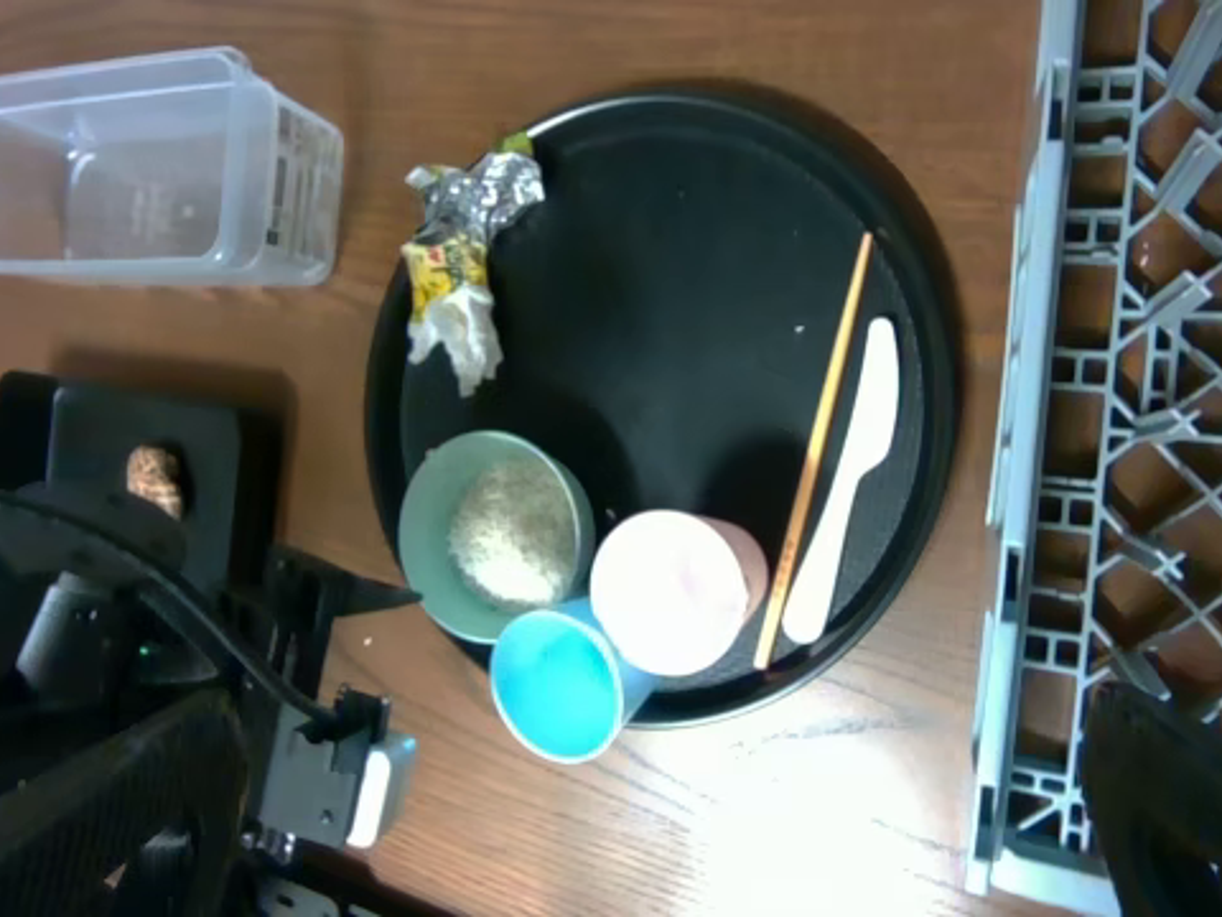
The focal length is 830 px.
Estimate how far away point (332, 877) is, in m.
0.567
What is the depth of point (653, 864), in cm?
48.4
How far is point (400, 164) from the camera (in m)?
0.553
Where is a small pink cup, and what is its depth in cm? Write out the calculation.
Location: (678, 574)
Opposite edges: (624, 655), (716, 521)
Apparent size = sqrt((716 - 624)**2 + (655 - 521)**2) = 163 px
Physical size ~ 7.9 cm
Distance = focal length * physical size / apparent size = 830 * 7.9 / 163 = 40.2 cm
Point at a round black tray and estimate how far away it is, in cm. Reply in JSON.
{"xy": [673, 268], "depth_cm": 47.9}
